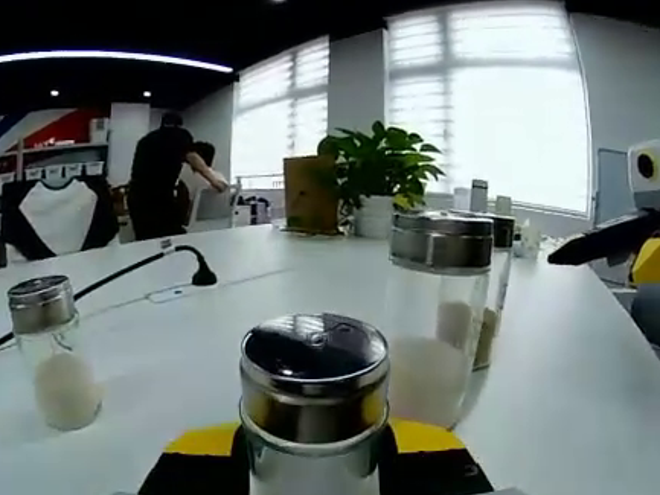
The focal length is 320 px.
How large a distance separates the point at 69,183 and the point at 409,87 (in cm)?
255.1

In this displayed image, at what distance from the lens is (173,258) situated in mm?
608

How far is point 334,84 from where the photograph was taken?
9.501 ft

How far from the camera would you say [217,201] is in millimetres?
2287

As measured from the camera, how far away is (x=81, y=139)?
137.04 inches

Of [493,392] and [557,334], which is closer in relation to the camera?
[493,392]

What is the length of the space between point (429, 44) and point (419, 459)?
117.74 inches

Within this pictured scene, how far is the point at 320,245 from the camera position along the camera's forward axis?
79.2 centimetres

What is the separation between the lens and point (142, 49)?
2.887 meters

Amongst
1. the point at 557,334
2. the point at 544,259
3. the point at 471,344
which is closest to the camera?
the point at 471,344

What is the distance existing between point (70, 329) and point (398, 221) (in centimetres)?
18.6

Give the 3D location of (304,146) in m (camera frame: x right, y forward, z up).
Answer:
(-0.270, 3.331, 1.089)

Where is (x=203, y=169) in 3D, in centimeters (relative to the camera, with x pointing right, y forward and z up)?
(-92.8, 220.3, 59.6)

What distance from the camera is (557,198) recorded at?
6.041ft

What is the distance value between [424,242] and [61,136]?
17.283ft

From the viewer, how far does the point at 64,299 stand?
0.130m

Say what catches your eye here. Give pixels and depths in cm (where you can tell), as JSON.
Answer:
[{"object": "white counter", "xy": [581, 424]}, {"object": "seasoning bottle", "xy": [311, 427], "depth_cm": 7.1}]

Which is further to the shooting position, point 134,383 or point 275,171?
point 275,171
